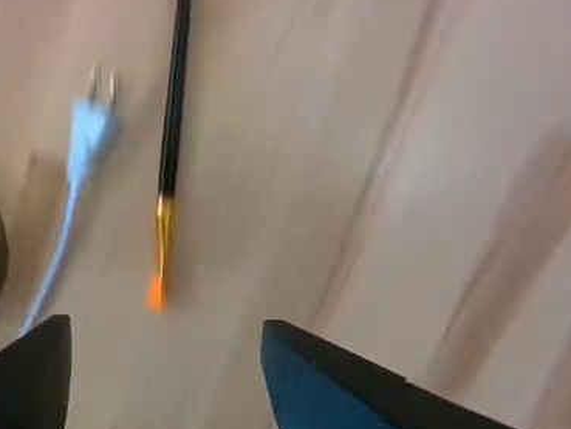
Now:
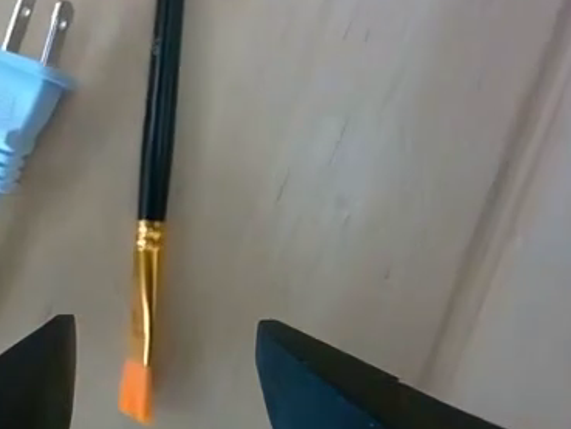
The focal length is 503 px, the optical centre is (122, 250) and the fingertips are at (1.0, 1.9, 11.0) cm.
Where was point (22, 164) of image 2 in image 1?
[94, 170]
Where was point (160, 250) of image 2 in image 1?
[170, 216]
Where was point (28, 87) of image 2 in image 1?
[99, 124]
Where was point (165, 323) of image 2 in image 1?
[173, 257]
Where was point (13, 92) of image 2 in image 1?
[90, 127]
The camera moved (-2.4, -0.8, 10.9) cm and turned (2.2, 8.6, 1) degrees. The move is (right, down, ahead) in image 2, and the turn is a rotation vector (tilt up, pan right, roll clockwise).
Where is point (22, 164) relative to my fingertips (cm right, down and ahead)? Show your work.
Match in image 1: (94, 170)
Lens distortion: small, but there's too little parallax to triangulate reliably
Depth ≈ 14.0 cm
Right of the camera = (x − centre x) × depth ÷ focal length = (22 − 122) × 14.0 ÷ 503 = -2.8 cm
Down from the camera = (y − centre y) × depth ÷ focal length = (164 − 250) × 14.0 ÷ 503 = -2.4 cm
Offset = (right, down, depth) − fingertips = (-2.8, -2.4, 14.0) − (1.0, 1.9, 11.0) = (-3.8, -4.3, 3.0) cm
If I closed now, would that point be between the fingertips? no
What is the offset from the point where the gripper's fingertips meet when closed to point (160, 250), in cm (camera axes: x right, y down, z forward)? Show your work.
Match in image 1: (170, 216)
Lens distortion: small
Without the rotation = (170, 216) rotated by (-2.2, -8.6, -1) degrees = (94, 235)
Parallax in x = 94 − 160 = -66 px
Pixels from centre = 94 − 122 = -28 px
Depth = (focal length × move right − pixels from centre × move ahead) ÷ parallax = (503 × (-2.4) − (-28) × 10.9) ÷ (-66) = (-1207.2 − (-305.2)) ÷ (-66) = -902 ÷ (-66) = 13.7 cm
Right of the camera = (x − centre x) × depth ÷ focal length = (160 − 122) × 13.7 ÷ 503 = 1.0 cm
Down from the camera = (y − centre y) × depth ÷ focal length = (250 − 250) × 13.7 ÷ 503 = 0.0 cm
Offset = (right, down, depth) − fingertips = (1.0, 0.0, 13.7) − (1.0, 1.9, 11.0) = (0.0, -1.9, 2.7) cm
If I closed now, would that point be between the fingertips? no
